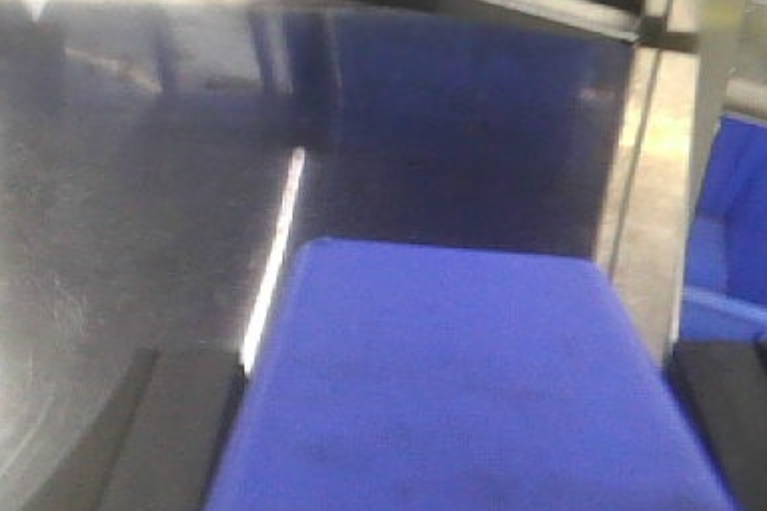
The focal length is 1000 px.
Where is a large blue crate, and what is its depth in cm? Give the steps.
Location: (467, 471)
Edges: (225, 448), (701, 448)
Span in pixels = 701 - 225 = 476 px
Physical span ≈ 4.0 cm
Depth = focal length * physical span / span in pixels = 1000 * 4.0 / 476 = 8.4 cm
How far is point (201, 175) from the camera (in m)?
0.524
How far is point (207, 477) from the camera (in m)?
0.091
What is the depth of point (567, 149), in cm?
55.5
